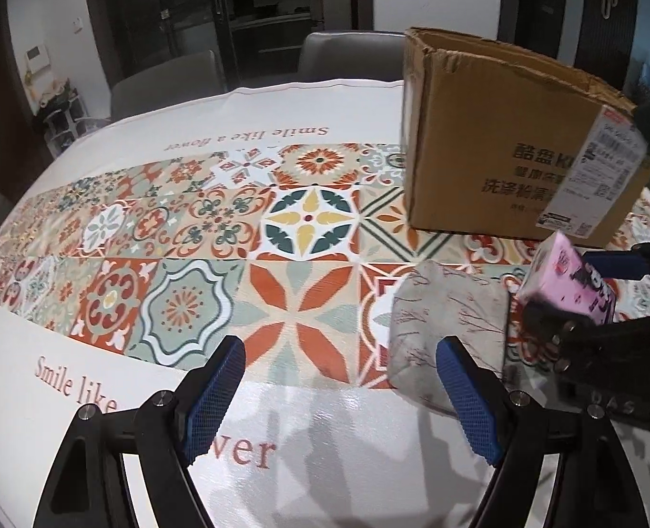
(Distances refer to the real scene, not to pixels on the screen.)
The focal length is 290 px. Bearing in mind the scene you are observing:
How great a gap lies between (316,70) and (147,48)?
4.724ft

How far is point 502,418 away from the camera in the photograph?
0.209 feet

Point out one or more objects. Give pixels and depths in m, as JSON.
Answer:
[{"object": "cardboard box", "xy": [502, 129], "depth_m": 0.149}, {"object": "grey pouch", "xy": [444, 320], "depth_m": 0.174}, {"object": "worktop", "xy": [354, 439], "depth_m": 0.145}]

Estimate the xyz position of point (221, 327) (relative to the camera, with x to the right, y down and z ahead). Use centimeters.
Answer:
(-7.5, 4.6, 19.8)

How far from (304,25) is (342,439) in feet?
10.93

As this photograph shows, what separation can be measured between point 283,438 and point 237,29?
11.615 ft

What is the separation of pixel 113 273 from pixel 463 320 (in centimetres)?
31.6

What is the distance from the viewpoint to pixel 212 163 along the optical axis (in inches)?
13.63

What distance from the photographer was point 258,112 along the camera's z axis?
0.44 metres

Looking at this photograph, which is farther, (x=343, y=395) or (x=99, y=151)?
(x=99, y=151)

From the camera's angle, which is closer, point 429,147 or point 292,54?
point 429,147

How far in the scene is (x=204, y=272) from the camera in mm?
232

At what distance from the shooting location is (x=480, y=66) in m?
0.12

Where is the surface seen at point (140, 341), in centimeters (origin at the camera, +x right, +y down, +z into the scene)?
(-14.7, 6.1, 19.4)

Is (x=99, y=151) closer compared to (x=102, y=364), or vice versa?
(x=102, y=364)

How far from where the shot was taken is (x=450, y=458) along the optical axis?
0.426 ft

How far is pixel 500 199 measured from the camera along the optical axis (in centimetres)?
19.3

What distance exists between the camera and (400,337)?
160mm
